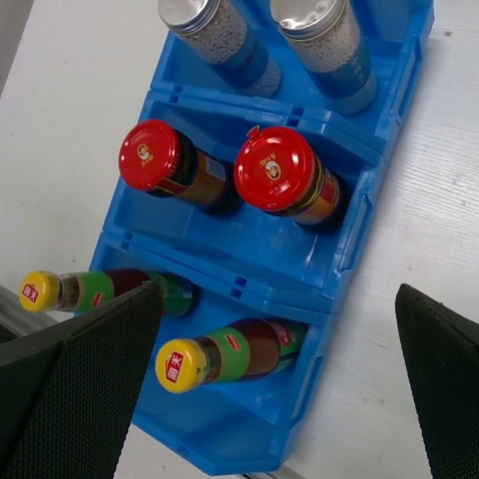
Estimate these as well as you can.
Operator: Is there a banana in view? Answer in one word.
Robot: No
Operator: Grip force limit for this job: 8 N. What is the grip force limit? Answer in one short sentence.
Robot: The grip force limit is 8 N.
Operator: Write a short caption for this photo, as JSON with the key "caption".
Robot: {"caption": "A gripper above blue plastic bins holding pairs of jars and bottles"}
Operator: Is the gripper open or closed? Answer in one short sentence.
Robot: The gripper is open.
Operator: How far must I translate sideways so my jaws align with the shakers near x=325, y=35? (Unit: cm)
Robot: Right 3 cm.
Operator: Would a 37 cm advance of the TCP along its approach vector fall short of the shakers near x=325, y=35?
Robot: No.
